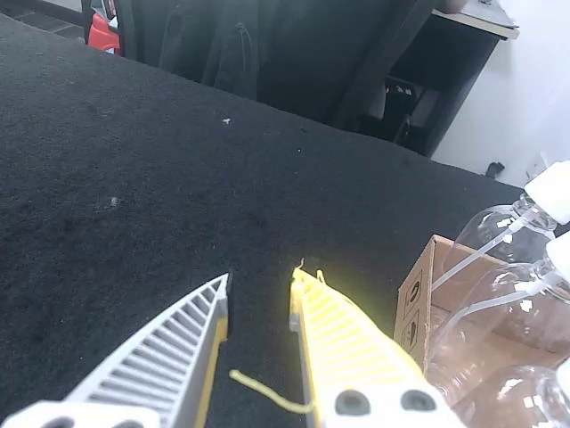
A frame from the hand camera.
The distance separating pixel 109,330 and the black table seen at 134,178 is roughly 4.8 inches.
The black table seen at 134,178 appears at a camera distance of 11.8 inches.
The range from the camera to pixel 35,262 is 9.2 inches.
distance from pixel 224,82 to pixel 288,74 is roughly 3.7 inches
Between pixel 224,82 and pixel 146,219, the greater distance from the camera belongs to pixel 224,82.
Pixel 288,74 appears at a camera distance of 23.5 inches.
Pixel 440,59 lies at roughly 54.1 inches from the camera.
